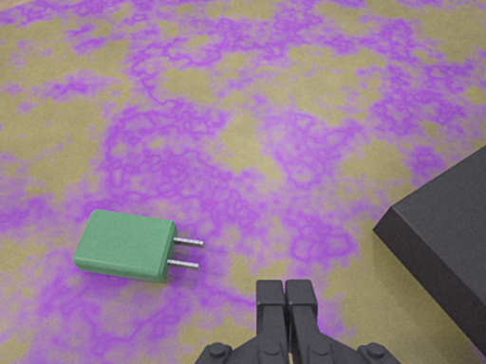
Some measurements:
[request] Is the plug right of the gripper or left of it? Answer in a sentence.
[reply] To reach the plug, the hand has to go left.
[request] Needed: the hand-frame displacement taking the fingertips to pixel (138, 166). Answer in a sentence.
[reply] For the jaws to reach pixel (138, 166), they need to travel 8.6 cm left, 2.9 cm up and 10.3 cm forward.
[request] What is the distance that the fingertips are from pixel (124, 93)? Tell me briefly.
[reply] Pixel (124, 93) sits 19.9 cm from the gripper's fingertips.
